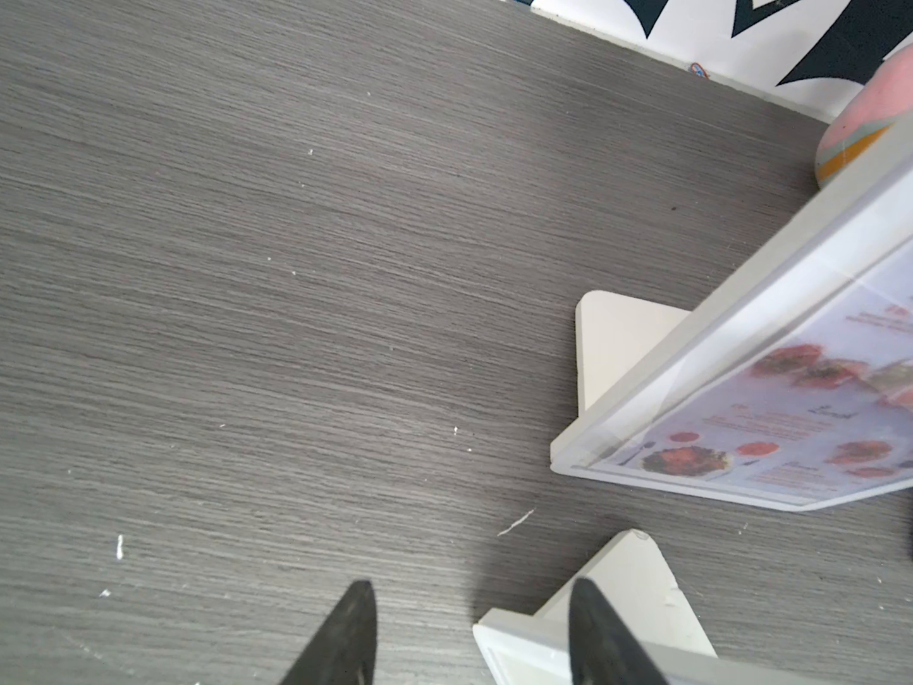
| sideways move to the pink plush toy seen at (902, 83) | Right: 274 mm. |
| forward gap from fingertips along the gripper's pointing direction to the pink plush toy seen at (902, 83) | 248 mm. |
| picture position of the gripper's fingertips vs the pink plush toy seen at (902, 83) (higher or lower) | Lower. |
